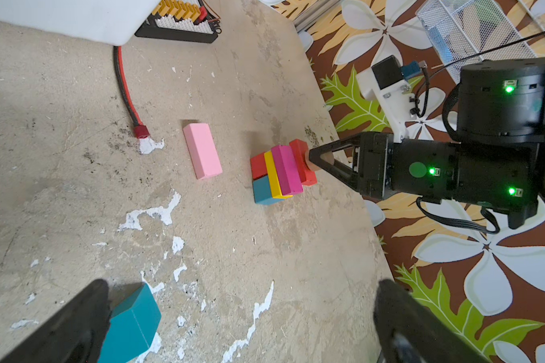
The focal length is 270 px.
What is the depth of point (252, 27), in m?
0.556
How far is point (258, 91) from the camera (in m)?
0.483
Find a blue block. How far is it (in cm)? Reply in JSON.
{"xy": [261, 187], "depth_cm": 36.4}
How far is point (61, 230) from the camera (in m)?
0.198
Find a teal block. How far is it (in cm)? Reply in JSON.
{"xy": [135, 317], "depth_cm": 18.8}
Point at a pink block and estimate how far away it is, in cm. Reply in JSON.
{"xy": [208, 168], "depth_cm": 30.6}
